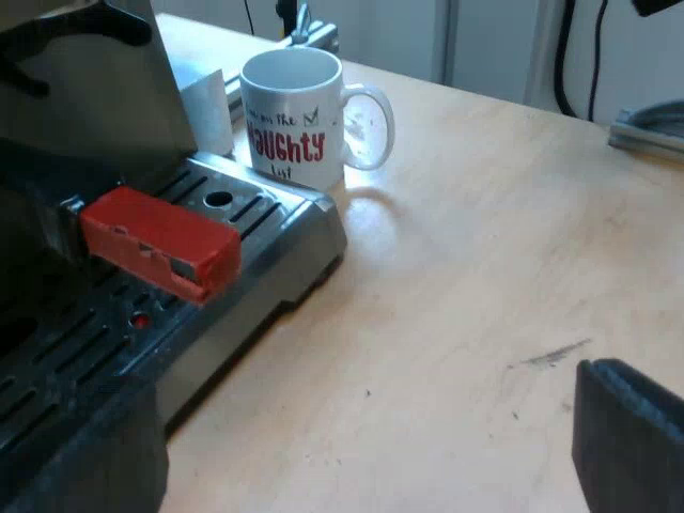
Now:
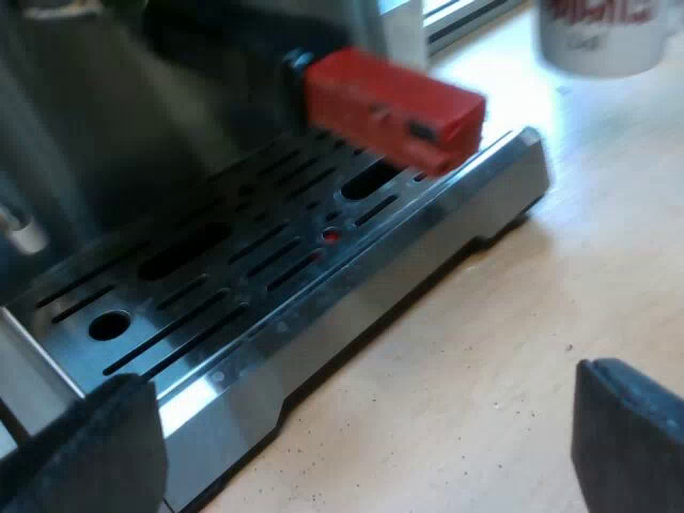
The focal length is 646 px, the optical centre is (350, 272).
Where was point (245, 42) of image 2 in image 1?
[21, 188]
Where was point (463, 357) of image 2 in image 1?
[277, 417]
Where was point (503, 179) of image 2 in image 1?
[300, 248]
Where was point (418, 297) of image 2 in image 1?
[233, 365]
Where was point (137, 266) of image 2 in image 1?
out of view
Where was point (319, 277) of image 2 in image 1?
[129, 364]
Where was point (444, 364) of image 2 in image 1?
[260, 427]
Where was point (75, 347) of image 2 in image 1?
out of view
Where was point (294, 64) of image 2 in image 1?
[70, 208]
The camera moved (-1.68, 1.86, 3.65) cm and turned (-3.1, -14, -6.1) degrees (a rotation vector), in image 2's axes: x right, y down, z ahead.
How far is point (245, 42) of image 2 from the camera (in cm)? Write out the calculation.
Match in image 1: (21, 188)
Lens distortion: small
Without the rotation = (21, 188) rotated by (3.1, 14, 6.1) degrees = (210, 137)
Shift in y = 137 - 42 = 95 px
Pixels from centre = 137 - 272 = -135 px
Depth = (focal length * move down - pixels from centre * move ahead) / shift = (646 * 1.86 - (-135) * 3.65) / 95 = (1201.56 - (-492.75)) / 95 = 1694.31 / 95 = 17.8 cm
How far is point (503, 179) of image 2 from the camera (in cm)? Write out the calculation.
Match in image 1: (300, 248)
Lens distortion: small
Without the rotation = (300, 248) rotated by (3.1, 14, 6.1) degrees = (464, 216)
Shift in x = 464 - 503 = -39 px
Pixels from centre = 464 - 350 = 114 px
Depth = (focal length * move right - pixels from centre * move ahead) / shift = (646 * (-1.68) - 114 * 3.65) / (-39) = (-1085.28 - 416.1) / (-39) = -1501.38 / (-39) = 38.5 cm
